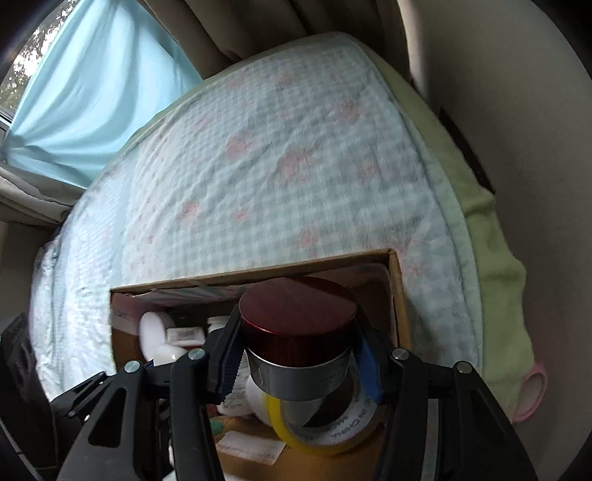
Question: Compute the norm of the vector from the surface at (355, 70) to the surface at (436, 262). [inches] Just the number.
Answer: 12.3

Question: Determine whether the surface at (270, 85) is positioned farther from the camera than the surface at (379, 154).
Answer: yep

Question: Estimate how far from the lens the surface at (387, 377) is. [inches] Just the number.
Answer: 2.5

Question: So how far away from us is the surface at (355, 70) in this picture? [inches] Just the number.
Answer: 10.4

